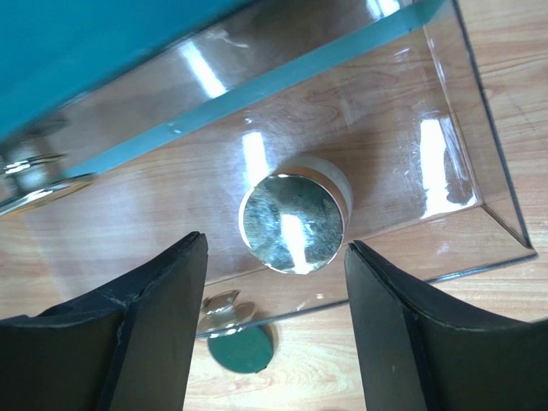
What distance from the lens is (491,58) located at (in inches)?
7.73

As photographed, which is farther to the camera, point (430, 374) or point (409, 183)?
point (409, 183)

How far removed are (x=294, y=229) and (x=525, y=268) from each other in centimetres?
15.2

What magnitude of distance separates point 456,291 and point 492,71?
134 mm

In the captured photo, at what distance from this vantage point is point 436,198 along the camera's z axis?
222mm

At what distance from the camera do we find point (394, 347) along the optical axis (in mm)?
84

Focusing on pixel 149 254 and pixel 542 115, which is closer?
pixel 542 115

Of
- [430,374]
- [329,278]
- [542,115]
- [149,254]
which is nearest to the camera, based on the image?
[430,374]

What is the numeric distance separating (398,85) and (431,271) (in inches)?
4.61

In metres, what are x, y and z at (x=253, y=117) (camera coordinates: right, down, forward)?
(-0.013, -0.057, 0.237)

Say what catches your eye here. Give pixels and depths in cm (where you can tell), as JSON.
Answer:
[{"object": "dark green disc", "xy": [240, 349], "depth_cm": 27.6}, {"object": "clear box", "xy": [481, 172]}, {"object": "gold-rimmed compact", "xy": [293, 221], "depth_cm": 17.2}]

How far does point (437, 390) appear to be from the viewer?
6.4cm

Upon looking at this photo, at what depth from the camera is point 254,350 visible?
0.894 feet

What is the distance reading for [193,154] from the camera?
0.831ft

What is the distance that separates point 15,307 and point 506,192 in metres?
0.405

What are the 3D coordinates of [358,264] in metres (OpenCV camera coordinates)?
(0.027, 0.019, 0.119)

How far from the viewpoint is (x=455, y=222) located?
0.732 ft

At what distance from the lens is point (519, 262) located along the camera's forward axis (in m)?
0.220
